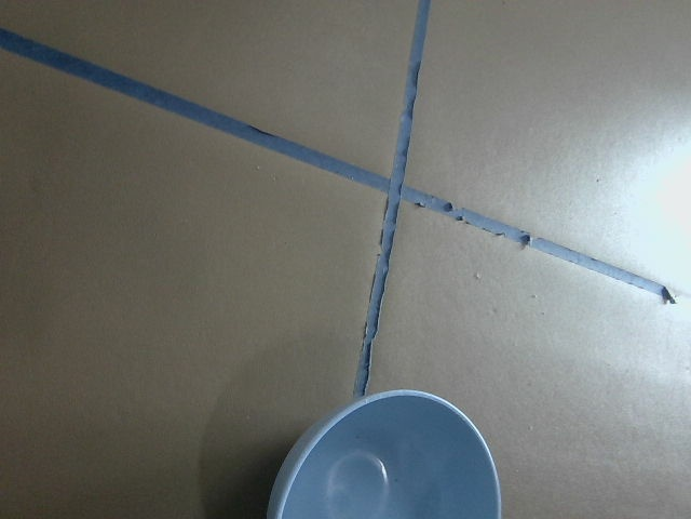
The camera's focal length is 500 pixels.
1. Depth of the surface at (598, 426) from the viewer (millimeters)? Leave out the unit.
395
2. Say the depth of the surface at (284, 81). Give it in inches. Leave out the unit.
12.0
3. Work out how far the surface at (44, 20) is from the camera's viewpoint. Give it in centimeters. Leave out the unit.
24.8
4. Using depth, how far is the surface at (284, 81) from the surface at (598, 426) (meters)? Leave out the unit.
0.348
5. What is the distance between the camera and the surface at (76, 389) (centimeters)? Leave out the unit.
23.6
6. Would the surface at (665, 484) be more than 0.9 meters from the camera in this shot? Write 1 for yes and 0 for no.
0
